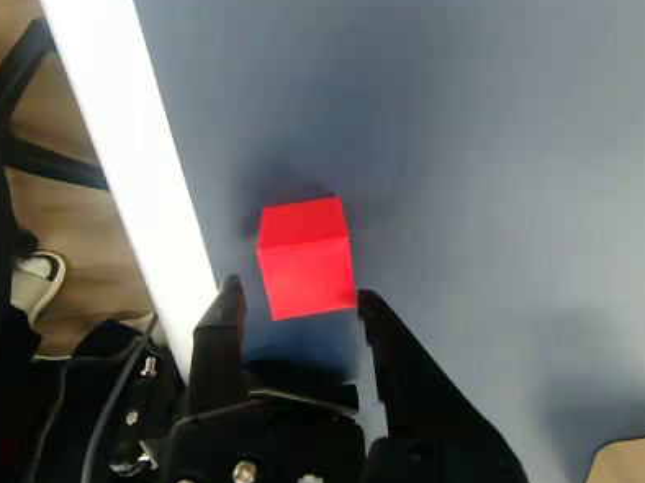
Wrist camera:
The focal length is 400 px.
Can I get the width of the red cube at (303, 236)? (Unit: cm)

2.8cm

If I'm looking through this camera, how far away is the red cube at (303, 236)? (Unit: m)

0.126m

